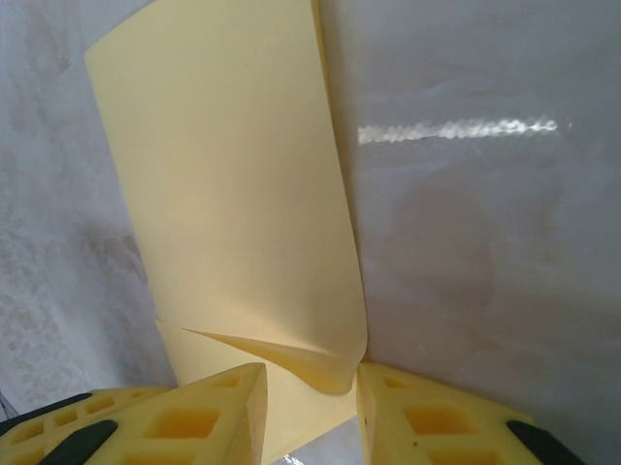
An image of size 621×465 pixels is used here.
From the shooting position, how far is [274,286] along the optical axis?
0.337 feet

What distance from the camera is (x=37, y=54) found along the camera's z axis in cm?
14.6

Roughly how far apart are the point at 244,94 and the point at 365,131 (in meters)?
0.033

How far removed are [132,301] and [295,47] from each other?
130 millimetres

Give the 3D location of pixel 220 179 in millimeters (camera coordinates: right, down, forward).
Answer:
(-24, -15, 103)

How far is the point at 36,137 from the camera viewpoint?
17.1cm

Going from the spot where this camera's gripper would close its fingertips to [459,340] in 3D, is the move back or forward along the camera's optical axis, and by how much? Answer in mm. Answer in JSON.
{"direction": "back", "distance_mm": 19}

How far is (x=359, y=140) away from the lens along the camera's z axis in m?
0.075

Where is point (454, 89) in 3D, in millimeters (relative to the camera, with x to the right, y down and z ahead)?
(23, -24, 62)

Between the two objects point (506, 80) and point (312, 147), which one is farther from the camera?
point (312, 147)

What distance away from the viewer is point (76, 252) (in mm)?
184

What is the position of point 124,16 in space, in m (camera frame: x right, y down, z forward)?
(-0.053, -0.063, 0.107)

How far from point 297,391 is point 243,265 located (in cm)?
4.0

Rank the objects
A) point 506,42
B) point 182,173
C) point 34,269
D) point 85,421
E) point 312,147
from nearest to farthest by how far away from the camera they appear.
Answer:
point 506,42 < point 312,147 < point 182,173 < point 85,421 < point 34,269

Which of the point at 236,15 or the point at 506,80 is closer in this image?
the point at 506,80

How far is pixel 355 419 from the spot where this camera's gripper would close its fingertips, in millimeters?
18

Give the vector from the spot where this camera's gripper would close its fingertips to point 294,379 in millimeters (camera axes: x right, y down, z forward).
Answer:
(-5, 5, 15)

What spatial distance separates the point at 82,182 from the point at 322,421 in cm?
13.2

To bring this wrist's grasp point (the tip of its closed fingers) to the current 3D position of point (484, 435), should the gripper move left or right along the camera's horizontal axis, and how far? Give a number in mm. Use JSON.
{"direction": "right", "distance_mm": 26}

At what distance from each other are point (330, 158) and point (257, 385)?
50 mm

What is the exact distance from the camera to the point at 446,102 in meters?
0.063

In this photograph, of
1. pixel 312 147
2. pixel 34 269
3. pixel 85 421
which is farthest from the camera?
pixel 34 269

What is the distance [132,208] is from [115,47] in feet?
0.174

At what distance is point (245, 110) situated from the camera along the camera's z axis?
0.091m

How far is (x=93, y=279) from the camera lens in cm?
18.1

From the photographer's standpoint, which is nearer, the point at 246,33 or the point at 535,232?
the point at 535,232

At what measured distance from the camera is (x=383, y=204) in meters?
0.076
